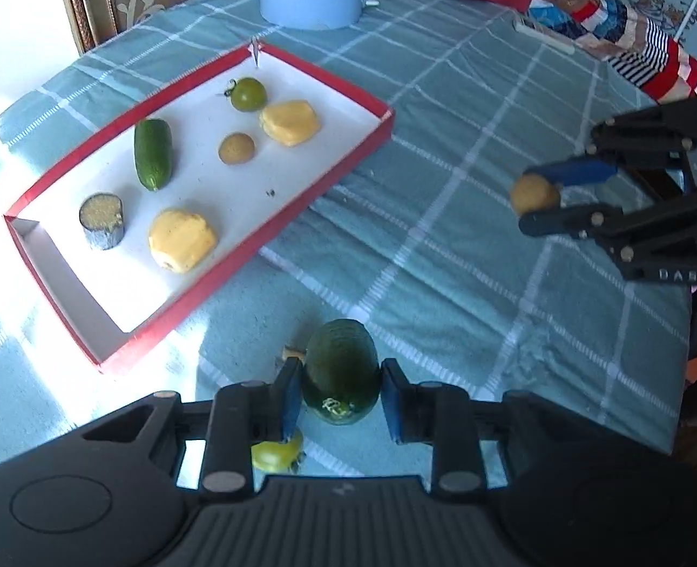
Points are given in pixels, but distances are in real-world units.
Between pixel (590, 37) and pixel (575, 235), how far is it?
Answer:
Roughly 113.0 centimeters
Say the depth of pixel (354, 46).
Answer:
Roughly 45.1 centimeters
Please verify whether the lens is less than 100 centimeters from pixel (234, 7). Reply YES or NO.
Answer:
YES
